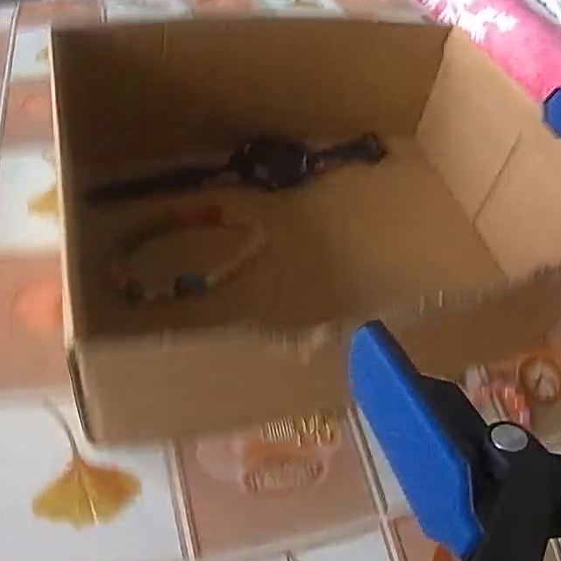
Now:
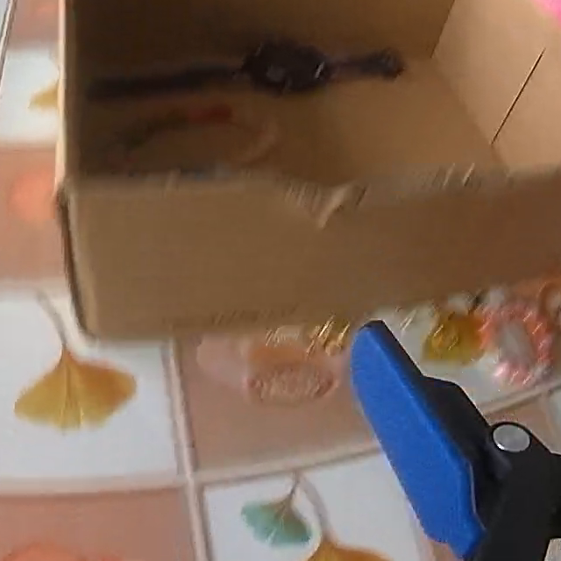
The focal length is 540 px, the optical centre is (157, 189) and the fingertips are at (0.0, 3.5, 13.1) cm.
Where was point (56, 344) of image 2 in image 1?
[66, 449]
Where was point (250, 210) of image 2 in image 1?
[239, 356]
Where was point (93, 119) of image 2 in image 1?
[92, 226]
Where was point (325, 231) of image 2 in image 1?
[309, 365]
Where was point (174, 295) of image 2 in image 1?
[174, 415]
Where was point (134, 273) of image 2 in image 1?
[137, 403]
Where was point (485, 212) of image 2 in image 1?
[458, 323]
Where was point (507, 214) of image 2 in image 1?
[481, 318]
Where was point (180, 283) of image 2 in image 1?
[178, 407]
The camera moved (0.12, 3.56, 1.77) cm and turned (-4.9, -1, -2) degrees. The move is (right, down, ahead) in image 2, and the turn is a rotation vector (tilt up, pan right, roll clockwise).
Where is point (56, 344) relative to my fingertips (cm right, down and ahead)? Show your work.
Same point in image 1: (66, 449)
Lens distortion: too large to triangulate
Depth ~ 23.7 cm
Right of the camera ~ -4.6 cm
Down from the camera ~ 7.1 cm
Offset = (right, down, depth) - fingertips = (-4.6, 7.1, 23.7) - (0.0, 3.5, 13.1) = (-4.6, 3.6, 10.6) cm
Between the fingers? no
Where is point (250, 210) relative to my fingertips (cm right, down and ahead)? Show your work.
Same point in image 1: (239, 356)
Lens distortion: small
Without the rotation = (239, 356) rotated by (4.9, 1, 2) degrees = (242, 310)
Disparity in y = 310 - 210 = 100 px
Pixels from centre = 310 - 189 = 121 px
Depth = (focal length * move down - pixels from centre * move ahead) / disparity = (540 * 3.56 - 121 * 1.77) / 100 = (1922.4 - 214.17) / 100 = 1708.23 / 100 = 17.1 cm
Right of the camera = (x - centre x) * depth / focal length = (250 - 157) * 17.1 / 540 = 2.9 cm
Down from the camera = (y - centre y) * depth / focal length = (210 - 189) * 17.1 / 540 = 0.7 cm
Offset = (right, down, depth) - fingertips = (2.9, 0.7, 17.1) - (0.0, 3.5, 13.1) = (2.9, -2.8, 4.0) cm
Between the fingers? no
